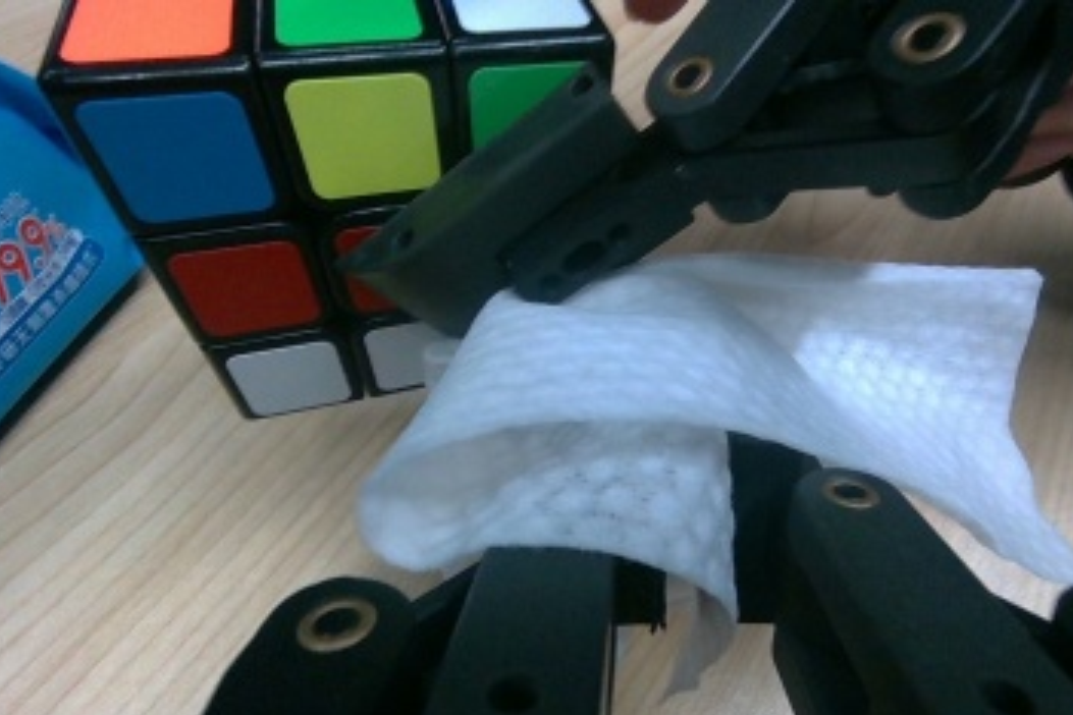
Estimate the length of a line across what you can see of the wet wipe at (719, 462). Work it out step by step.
Real size ≈ 4.7 cm
Opposite edges: (698, 254), (735, 619)
Size in the image = √((735 - 698)² + (619 - 254)²) = 367 px
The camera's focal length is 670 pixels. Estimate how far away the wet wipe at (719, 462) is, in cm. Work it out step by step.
Depth = focal length · real size / size in the image = 670 · 4.7 / 367 = 8.6 cm
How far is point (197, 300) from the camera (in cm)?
7.8
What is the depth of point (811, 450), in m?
0.081
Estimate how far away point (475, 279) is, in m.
0.080
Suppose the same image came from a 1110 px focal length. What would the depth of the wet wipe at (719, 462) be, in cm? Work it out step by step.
Depth = focal length · real size / size in the image = 1110 · 4.7 / 367 = 14.2 cm
